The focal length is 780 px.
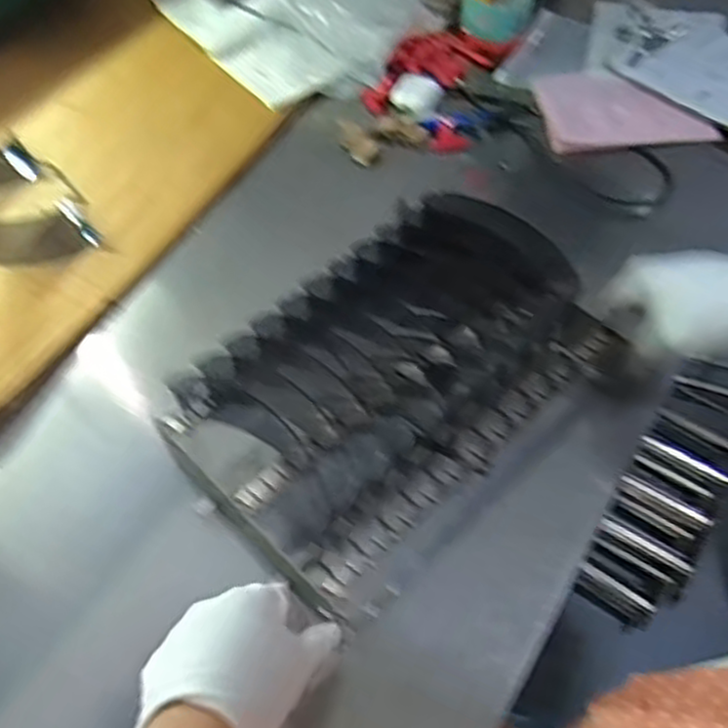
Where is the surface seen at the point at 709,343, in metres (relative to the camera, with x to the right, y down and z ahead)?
(0.236, -0.014, 0.529)

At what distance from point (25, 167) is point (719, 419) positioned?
3.955ft

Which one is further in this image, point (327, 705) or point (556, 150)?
point (556, 150)

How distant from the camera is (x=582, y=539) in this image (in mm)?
559

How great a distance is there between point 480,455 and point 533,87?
507mm

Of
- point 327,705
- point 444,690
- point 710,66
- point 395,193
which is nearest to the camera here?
point 444,690

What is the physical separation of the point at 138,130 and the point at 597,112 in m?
0.49

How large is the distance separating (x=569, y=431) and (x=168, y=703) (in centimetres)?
46.0

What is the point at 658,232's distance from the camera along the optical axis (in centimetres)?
78.9

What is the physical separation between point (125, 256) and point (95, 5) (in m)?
0.33

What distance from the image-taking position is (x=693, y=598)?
139.7cm

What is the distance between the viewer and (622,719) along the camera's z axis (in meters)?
0.34

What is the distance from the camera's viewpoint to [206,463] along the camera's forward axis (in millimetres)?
654

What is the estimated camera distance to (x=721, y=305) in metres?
0.53

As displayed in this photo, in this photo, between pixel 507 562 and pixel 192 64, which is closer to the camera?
pixel 507 562

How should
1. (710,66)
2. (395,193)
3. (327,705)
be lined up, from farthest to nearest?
(710,66)
(395,193)
(327,705)

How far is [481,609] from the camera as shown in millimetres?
549

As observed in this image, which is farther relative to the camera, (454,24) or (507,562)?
(454,24)

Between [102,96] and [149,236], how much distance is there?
0.635ft

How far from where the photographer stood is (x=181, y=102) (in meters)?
0.85

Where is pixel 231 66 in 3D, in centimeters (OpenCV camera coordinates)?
(-14.9, -33.4, 87.2)

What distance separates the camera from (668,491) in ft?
4.40

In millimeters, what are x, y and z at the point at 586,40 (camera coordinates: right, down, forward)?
(265, -384, 921)
